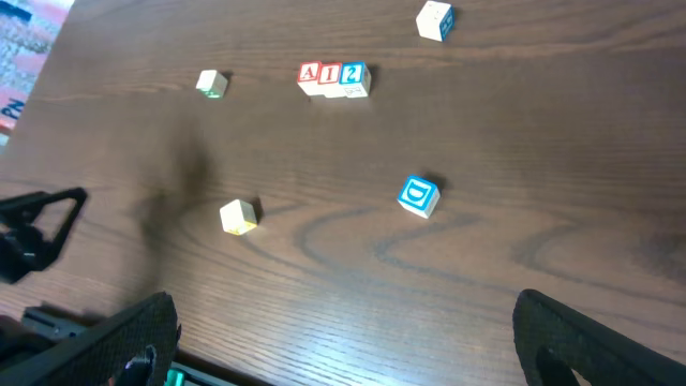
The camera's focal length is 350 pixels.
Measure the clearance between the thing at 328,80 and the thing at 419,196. 0.154 metres
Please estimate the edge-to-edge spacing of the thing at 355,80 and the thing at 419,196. 0.135 metres
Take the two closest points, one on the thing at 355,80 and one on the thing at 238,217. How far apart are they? 0.182 metres
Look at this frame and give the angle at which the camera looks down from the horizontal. 61°
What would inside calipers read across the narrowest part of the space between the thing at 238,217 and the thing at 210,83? 0.197 metres
